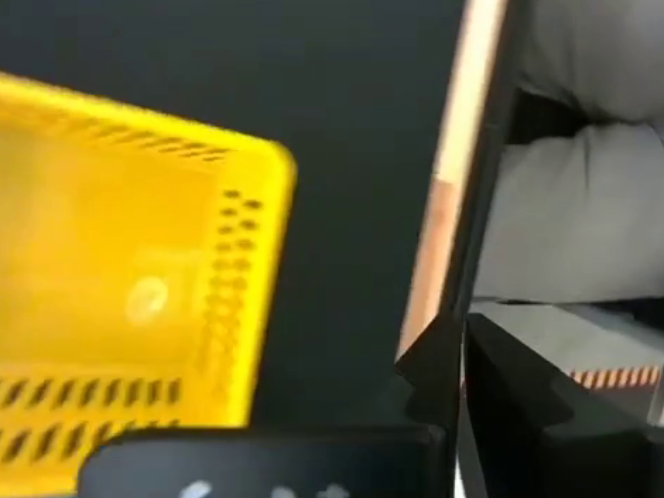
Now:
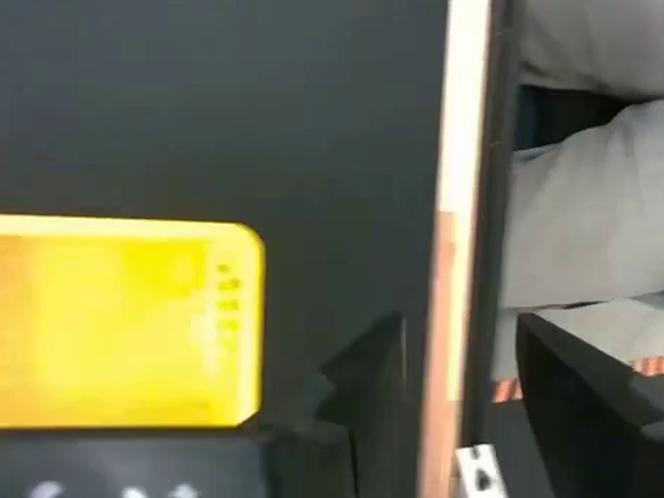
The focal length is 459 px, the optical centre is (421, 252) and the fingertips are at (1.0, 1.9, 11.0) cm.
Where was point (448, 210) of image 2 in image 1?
[443, 180]
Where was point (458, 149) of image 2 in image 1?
[459, 125]
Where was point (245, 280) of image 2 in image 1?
[267, 201]
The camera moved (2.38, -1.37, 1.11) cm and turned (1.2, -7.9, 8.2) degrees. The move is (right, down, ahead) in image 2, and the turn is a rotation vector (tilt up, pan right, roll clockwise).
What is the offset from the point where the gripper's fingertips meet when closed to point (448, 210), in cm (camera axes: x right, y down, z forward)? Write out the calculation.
Match in image 1: (443, 180)
Lens distortion: small
With the camera's turn undone = (443, 180) rotated by (-1.2, 7.9, -8.2) degrees = (497, 182)
Parallax in x = 497 − 448 = 49 px
Pixels from centre = 497 − 421 = 76 px
Depth = (focal length × move right − pixels from centre × move ahead) / parallax = (459 × 2.38 − 76 × 1.11) / 49 = (1092.42 − 84.36) / 49 = 1008.06 / 49 = 20.6 cm
Right of the camera = (x − centre x) × depth / focal length = (448 − 421) × 20.6 / 459 = 1.2 cm
Down from the camera = (y − centre y) × depth / focal length = (210 − 252) × 20.6 / 459 = -1.9 cm
Offset = (right, down, depth) − fingertips = (1.2, -1.9, 20.6) − (1.0, 1.9, 11.0) = (0.2, -3.8, 9.6) cm
If I closed now, would that point be between the fingertips? no
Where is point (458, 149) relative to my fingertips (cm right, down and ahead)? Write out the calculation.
Match in image 1: (459, 125)
Lens distortion: small
With the camera's turn undone = (459, 125) rotated by (-1.2, 7.9, -8.2) degrees = (505, 124)
Parallax in x = 505 − 458 = 47 px
Pixels from centre = 505 − 421 = 84 px
Depth = (focal length × move right − pixels from centre × move ahead) / parallax = (459 × 2.38 − 84 × 1.11) / 47 = (1092.42 − 93.24) / 47 = 999.18 / 47 = 21.3 cm
Right of the camera = (x − centre x) × depth / focal length = (458 − 421) × 21.3 / 459 = 1.7 cm
Down from the camera = (y − centre y) × depth / focal length = (149 − 252) × 21.3 / 459 = -4.8 cm
Offset = (right, down, depth) − fingertips = (1.7, -4.8, 21.3) − (1.0, 1.9, 11.0) = (0.7, -6.7, 10.3) cm
If I closed now, would that point be between the fingertips? no
